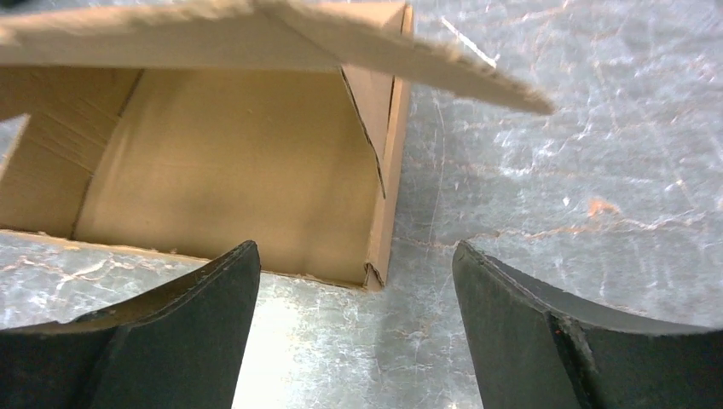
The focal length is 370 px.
Please tell me the depth of the cardboard located at (x=211, y=138) as seen from the camera.
=> 307 mm
Sideways distance, fingertips to the cardboard located at (x=211, y=138)?
=> Left 122 mm
